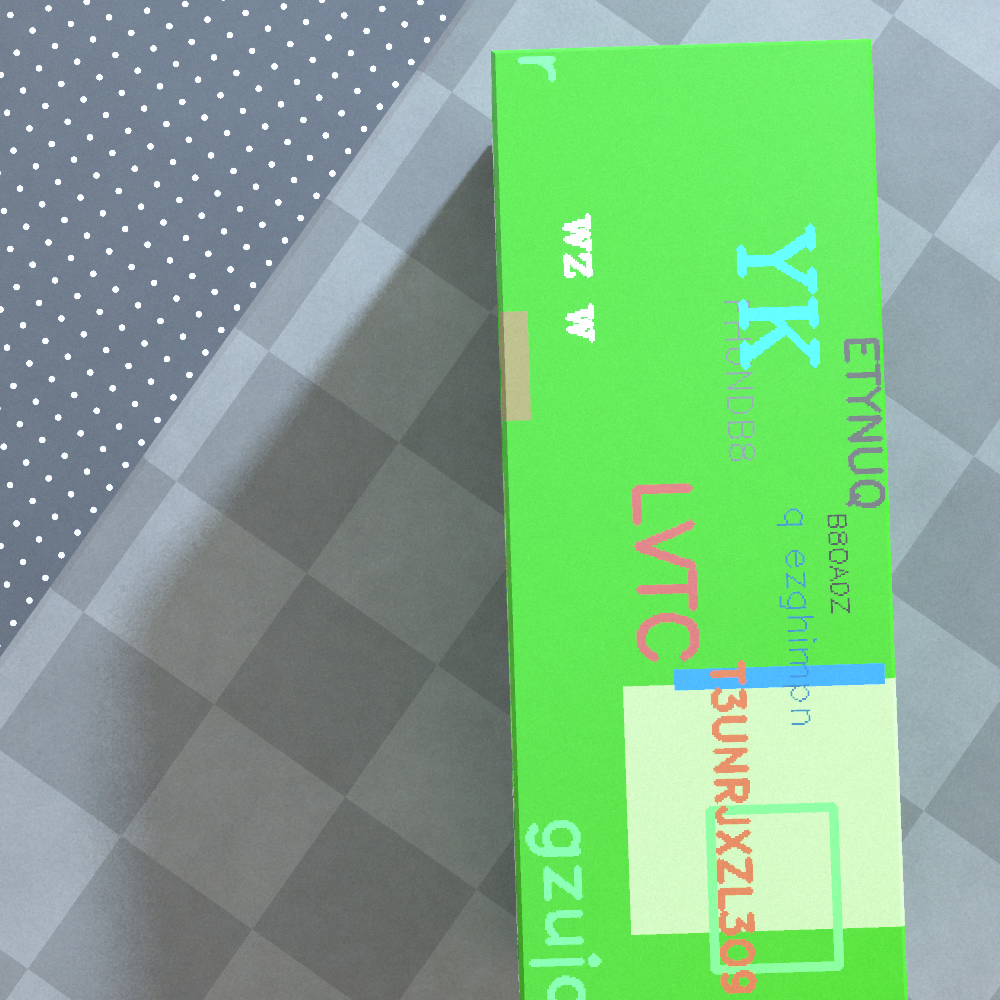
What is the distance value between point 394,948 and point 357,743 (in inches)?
1.85

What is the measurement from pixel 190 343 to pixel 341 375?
2.097 ft

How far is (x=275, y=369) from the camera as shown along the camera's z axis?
1.250 ft

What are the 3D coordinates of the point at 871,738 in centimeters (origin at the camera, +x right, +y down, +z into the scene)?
(6.9, 4.4, 30.9)

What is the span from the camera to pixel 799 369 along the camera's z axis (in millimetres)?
311

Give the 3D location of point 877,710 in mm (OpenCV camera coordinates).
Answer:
(70, 39, 309)

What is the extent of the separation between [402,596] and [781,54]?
5.73 inches

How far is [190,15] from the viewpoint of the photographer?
1.005 m

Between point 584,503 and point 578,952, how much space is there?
0.083 m

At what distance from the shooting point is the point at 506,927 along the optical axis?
377mm

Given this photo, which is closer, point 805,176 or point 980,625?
point 805,176

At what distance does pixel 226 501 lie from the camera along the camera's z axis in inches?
14.97

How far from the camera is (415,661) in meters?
0.379

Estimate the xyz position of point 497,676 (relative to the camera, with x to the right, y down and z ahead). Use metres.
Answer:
(-0.001, 0.040, 0.379)

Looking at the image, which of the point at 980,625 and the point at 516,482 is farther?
the point at 980,625

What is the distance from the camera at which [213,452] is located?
0.381m

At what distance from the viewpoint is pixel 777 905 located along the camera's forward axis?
308 millimetres

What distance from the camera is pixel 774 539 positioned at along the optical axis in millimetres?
310

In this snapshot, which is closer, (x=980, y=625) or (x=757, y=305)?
(x=757, y=305)

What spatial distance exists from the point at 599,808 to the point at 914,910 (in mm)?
108

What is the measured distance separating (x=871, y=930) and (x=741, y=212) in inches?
5.33
